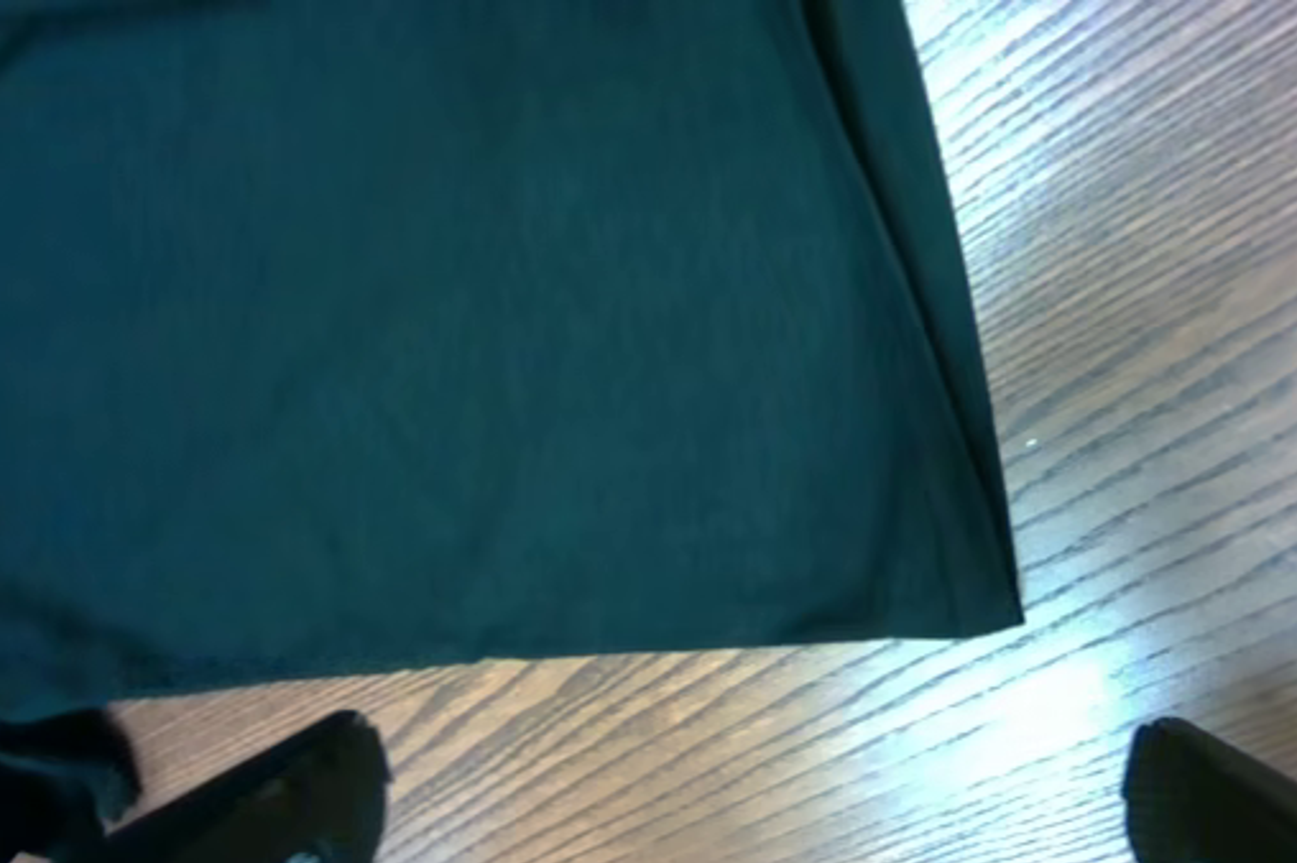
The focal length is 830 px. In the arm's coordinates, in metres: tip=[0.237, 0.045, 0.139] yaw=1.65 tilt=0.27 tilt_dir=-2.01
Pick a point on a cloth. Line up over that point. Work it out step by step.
Cloth: at (463, 358)
Going straight down, the gripper lands at: (878, 429)
Offset right in the picture ≈ -0.131 m
Offset up in the picture ≈ 0.014 m
Picture right, in the arm's axes = (cos(yaw), sin(yaw)) = (cos(1.65), sin(1.65)) = (-0.079, 0.997)
Picture up, in the arm's axes = (-sin(yaw), cos(yaw)) = (-0.997, -0.079)
Move = offset right × picture right + offset up × picture up = -0.131 × (-0.079, 0.997) + 0.014 × (-0.997, -0.079) = (-0.004, -0.132) m
Goal = tip + move = (0.237, 0.045) + (-0.004, -0.132) = (0.233, -0.087) m
Distance to move = √((-0.004)² + (-0.132)²) = 0.132 m
Lined up before the move (within 0.02 m)? 0.132 ≥ 0.02, so no
